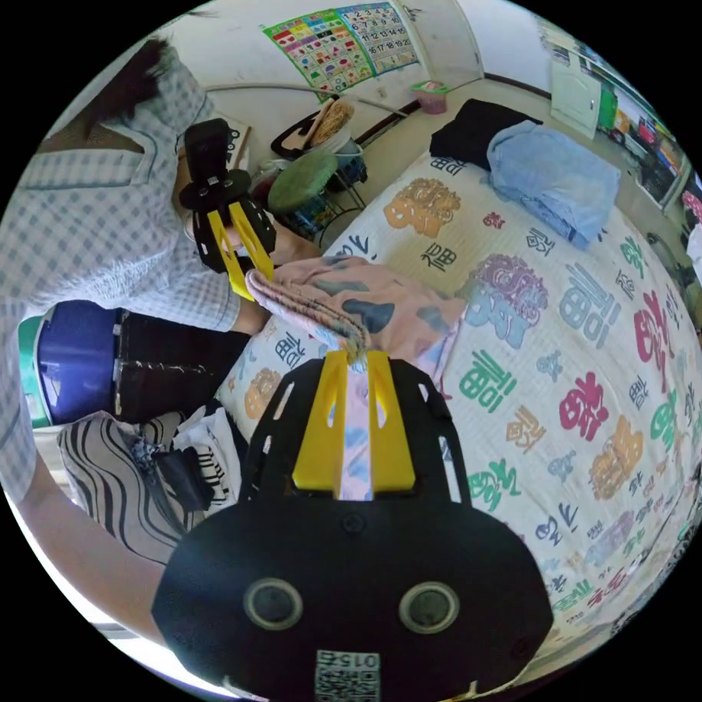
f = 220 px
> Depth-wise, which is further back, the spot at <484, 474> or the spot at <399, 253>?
The spot at <399, 253>.
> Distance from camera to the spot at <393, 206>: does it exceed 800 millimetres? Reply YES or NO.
NO.
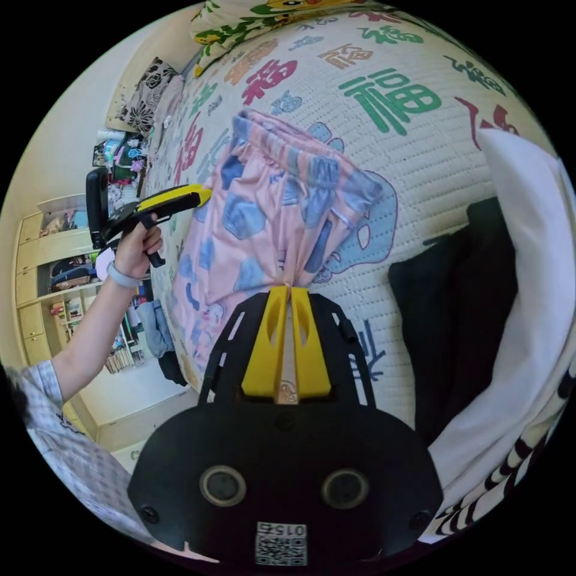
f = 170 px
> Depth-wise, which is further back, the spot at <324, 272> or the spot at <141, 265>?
The spot at <141, 265>.
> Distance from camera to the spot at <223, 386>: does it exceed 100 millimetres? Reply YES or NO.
NO.
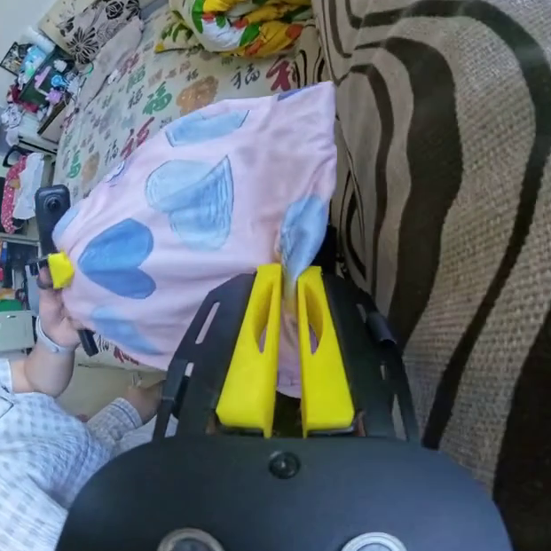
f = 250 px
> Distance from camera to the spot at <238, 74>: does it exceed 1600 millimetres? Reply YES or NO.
NO.
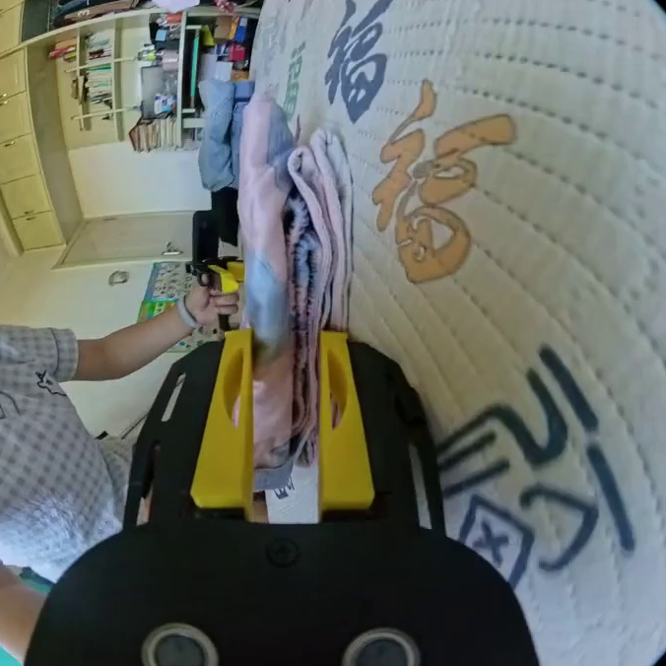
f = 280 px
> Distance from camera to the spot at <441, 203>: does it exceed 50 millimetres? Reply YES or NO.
YES.
